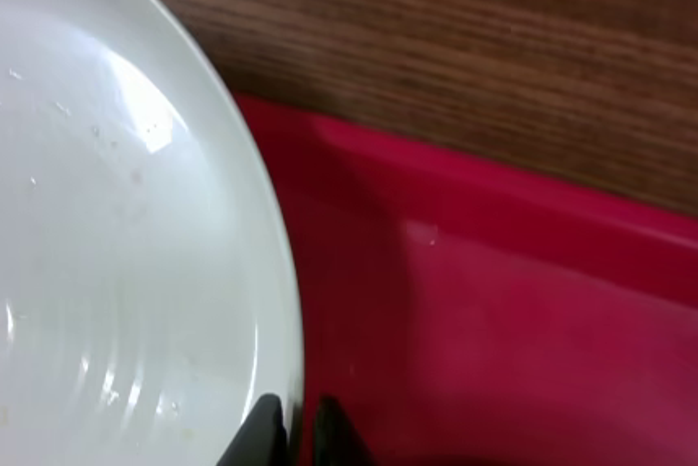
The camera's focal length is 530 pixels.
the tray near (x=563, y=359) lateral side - Right.
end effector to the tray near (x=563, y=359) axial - 0.8 in.
